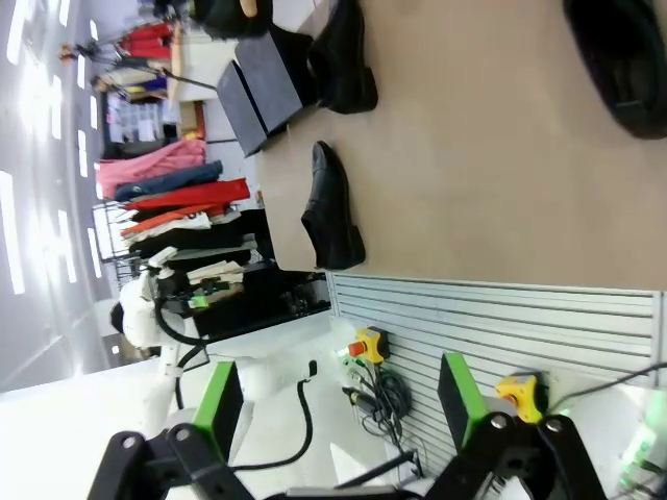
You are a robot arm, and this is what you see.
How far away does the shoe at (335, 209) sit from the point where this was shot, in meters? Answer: 0.736
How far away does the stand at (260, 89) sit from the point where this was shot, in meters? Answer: 0.832
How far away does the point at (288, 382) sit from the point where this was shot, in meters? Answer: 1.017
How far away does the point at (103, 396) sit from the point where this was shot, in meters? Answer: 1.187
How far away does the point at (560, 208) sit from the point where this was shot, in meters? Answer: 0.372
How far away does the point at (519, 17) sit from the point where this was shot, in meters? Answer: 0.340
